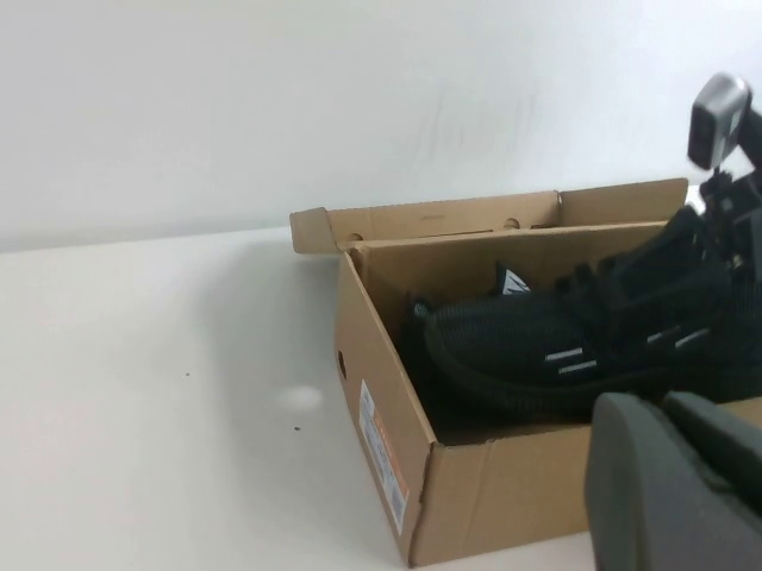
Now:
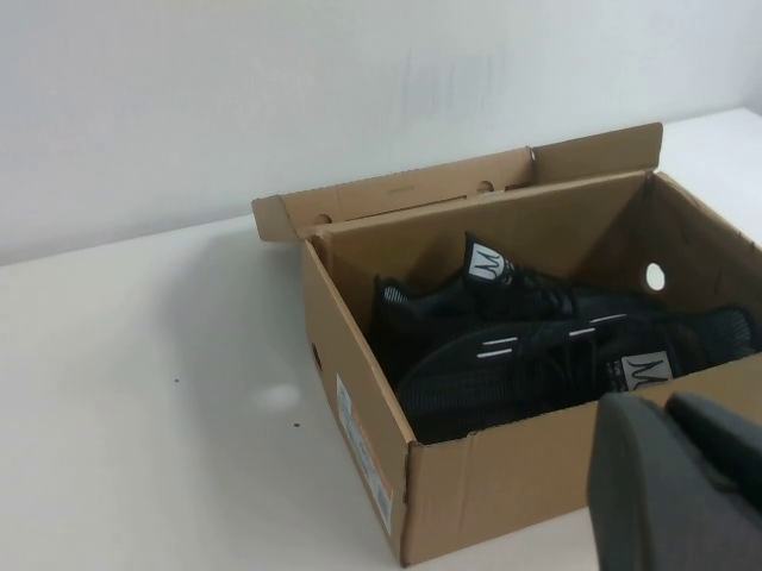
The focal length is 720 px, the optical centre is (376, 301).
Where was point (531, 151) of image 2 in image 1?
[558, 195]
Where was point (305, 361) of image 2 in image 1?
[328, 368]
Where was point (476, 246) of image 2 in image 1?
[508, 272]
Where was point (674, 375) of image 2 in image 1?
hidden
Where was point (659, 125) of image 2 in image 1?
[684, 180]
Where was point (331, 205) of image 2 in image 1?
[364, 226]
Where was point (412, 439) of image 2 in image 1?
[434, 440]
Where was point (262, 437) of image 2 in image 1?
[283, 434]
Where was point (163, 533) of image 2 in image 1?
[184, 513]
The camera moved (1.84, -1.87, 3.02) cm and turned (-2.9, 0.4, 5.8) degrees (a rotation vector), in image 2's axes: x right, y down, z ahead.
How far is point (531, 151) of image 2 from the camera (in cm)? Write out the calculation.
Match in image 1: (558, 195)
Lens distortion: small
With the camera's turn undone = (558, 195) rotated by (2.9, -0.4, -5.8) degrees = (541, 140)
Disparity in y = 140 − 151 = -11 px
Pixels from centre = 140 − 301 = -161 px
Depth = (focal length × move down − pixels from centre × move ahead) / disparity = (720 × (-1.87) − (-161) × 3.02) / (-11) = (-1346.4 − (-486.22)) / (-11) = -860.18 / (-11) = 78.2 cm
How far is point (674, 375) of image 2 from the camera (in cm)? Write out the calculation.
Match in image 1: hidden, so can't triangulate
Depth ≈ 45.0 cm
